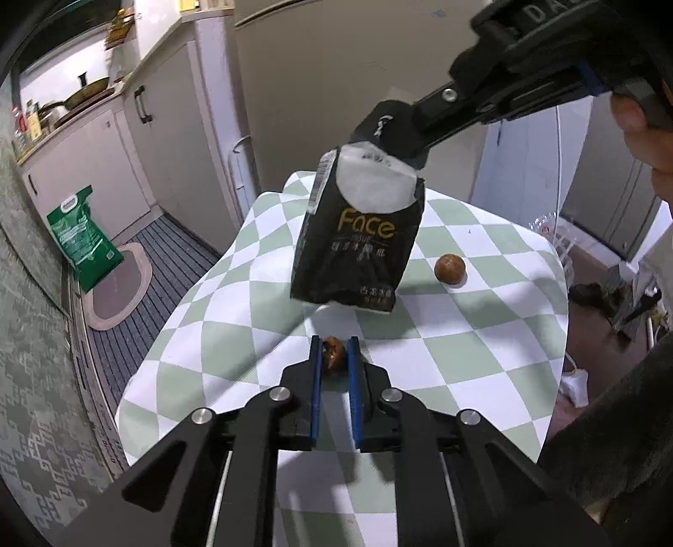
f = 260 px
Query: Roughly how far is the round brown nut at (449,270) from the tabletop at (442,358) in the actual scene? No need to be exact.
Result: 6 cm.
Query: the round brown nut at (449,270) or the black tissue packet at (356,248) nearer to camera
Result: The black tissue packet.
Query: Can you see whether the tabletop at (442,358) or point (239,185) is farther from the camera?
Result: Point (239,185).
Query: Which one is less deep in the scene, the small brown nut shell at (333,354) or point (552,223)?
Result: The small brown nut shell at (333,354).
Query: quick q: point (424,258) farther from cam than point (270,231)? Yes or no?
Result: No.
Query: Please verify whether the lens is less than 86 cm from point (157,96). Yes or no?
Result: Yes.
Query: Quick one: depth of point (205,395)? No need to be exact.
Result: 11 cm.
